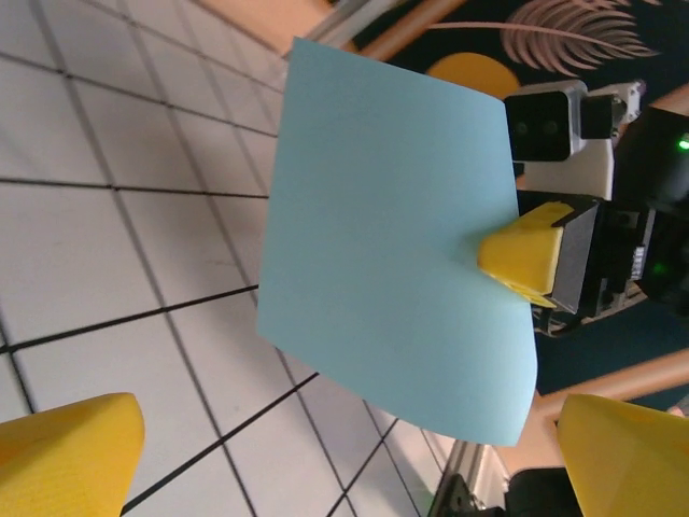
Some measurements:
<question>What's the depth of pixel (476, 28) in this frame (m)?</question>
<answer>0.721</answer>
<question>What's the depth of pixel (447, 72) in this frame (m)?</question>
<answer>0.745</answer>
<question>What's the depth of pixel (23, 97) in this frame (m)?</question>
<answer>0.285</answer>
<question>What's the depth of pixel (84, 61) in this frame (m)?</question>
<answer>0.348</answer>
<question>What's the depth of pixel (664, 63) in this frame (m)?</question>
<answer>0.607</answer>
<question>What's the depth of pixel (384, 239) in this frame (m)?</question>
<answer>0.224</answer>
